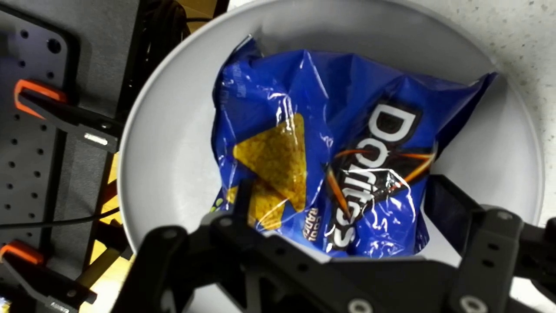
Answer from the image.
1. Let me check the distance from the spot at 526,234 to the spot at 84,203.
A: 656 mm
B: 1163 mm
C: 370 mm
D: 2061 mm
C
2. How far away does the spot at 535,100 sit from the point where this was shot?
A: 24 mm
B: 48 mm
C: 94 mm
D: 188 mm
D
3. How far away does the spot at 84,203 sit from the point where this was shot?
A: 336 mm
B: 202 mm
A
